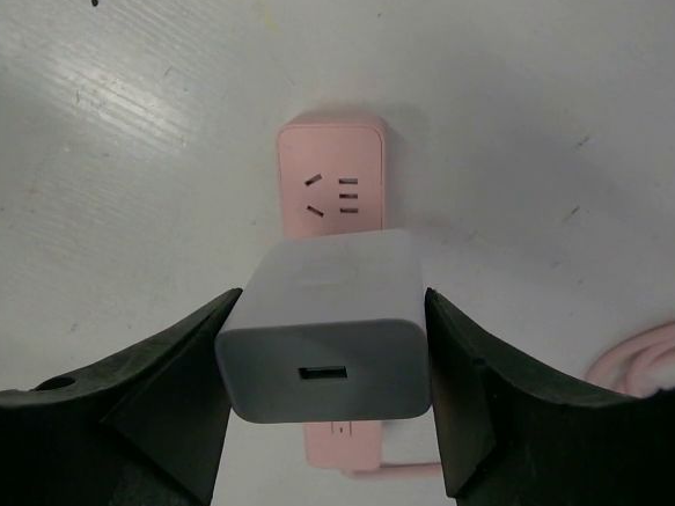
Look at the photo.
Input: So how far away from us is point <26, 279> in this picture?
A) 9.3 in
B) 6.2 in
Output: A
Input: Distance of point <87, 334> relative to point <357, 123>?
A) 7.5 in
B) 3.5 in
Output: A
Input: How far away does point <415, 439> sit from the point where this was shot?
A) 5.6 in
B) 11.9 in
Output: B
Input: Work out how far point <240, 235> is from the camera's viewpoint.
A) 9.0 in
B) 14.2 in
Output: A
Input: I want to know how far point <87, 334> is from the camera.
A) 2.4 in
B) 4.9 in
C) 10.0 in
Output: C
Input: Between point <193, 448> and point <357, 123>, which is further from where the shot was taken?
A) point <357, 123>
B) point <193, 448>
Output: A
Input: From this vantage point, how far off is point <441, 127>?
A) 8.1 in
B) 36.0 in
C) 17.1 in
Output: A
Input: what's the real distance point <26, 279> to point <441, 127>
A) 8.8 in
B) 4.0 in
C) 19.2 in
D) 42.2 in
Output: A
